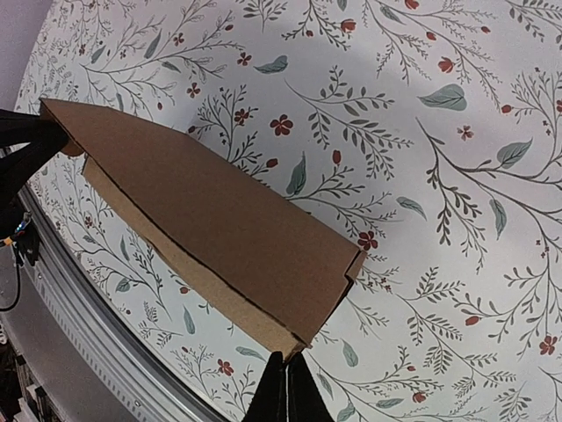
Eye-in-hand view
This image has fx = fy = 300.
How far away does the spot at (301,76) sit from the point where this was shot?
1. 5 centimetres 2. 21 centimetres 3. 10 centimetres 4. 2 centimetres

2

From the camera, how far is the spot at (404,211)?
1. 27 centimetres 2. 38 centimetres 3. 19 centimetres 4. 14 centimetres

3

Which sits closer to the camera, the spot at (437,165) or the spot at (275,89), in this frame?
1. the spot at (275,89) 2. the spot at (437,165)

2

